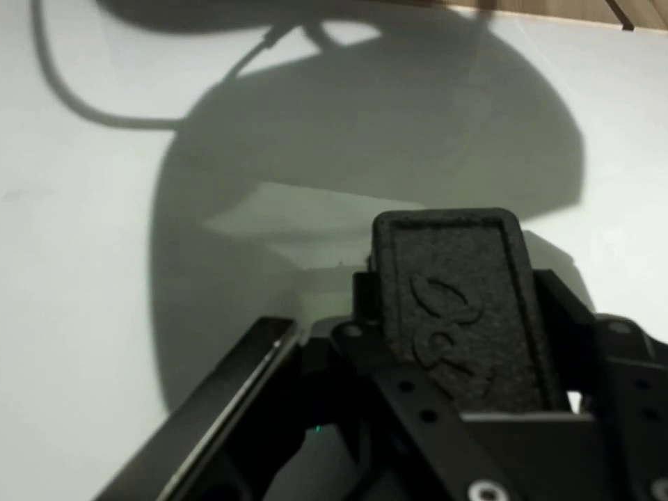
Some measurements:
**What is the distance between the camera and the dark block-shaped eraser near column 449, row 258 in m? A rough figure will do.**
0.16 meters

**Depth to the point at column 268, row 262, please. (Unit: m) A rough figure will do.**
0.23 meters

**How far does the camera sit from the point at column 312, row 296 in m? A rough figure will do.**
0.22 meters

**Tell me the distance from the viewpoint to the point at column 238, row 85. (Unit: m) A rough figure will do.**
0.34 meters

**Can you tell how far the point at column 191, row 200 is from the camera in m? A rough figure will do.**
0.26 meters

